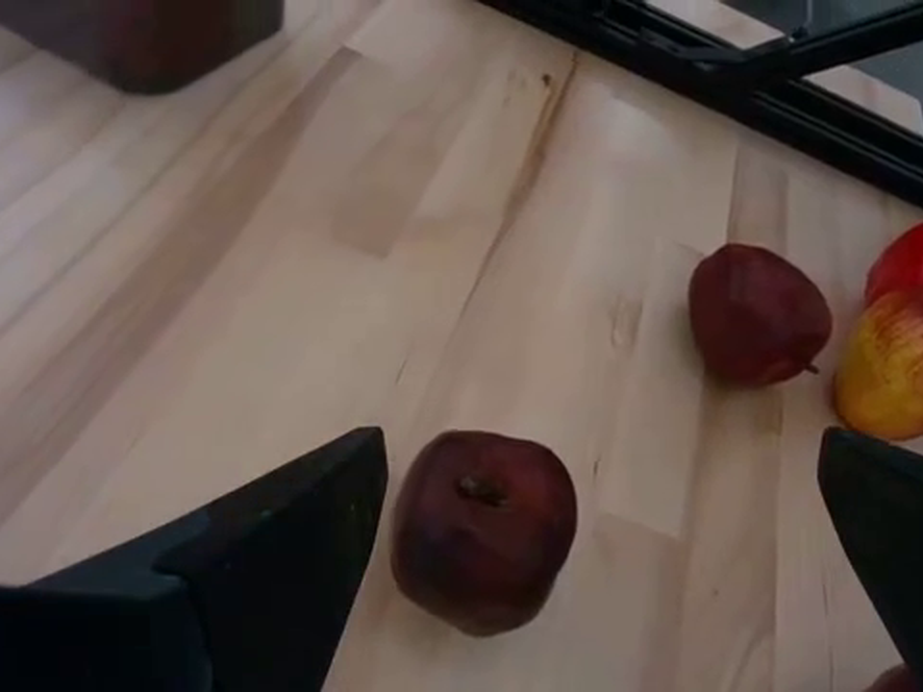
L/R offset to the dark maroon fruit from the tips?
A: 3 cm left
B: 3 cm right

A

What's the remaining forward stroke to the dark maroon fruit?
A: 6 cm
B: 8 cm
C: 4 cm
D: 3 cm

A

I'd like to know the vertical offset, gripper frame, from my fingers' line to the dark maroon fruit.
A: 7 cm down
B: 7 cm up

A

